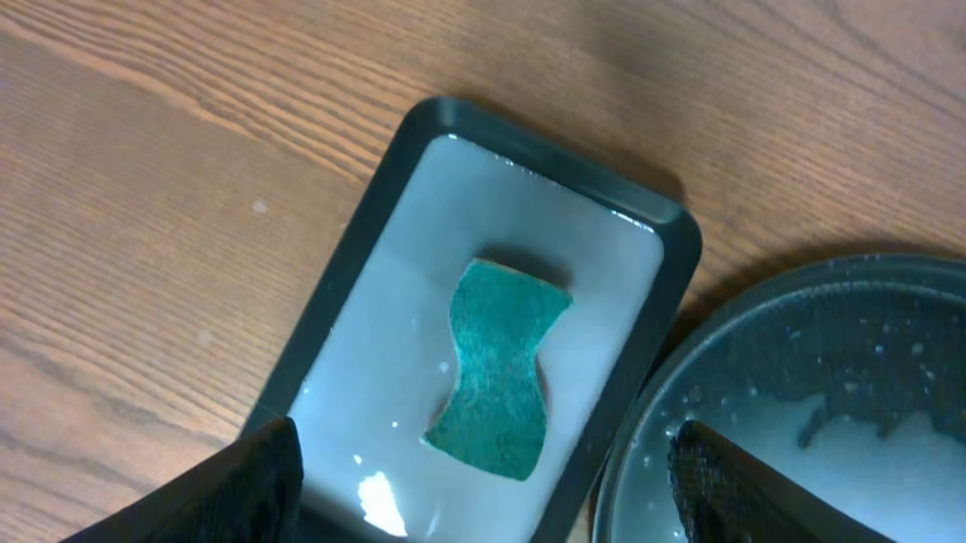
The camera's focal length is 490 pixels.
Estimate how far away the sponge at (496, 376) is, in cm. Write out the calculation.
Real size: about 11.1 cm
Edge pixels: (478, 467), (517, 272)
Apparent size = sqrt((517 - 478)^2 + (467 - 272)^2) = 199 px
Distance from the camera = focal length * real size / apparent size = 490 * 11.1 / 199 = 27.3 cm
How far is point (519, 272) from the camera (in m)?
0.28
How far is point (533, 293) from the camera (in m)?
0.28
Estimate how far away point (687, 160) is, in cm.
31.8
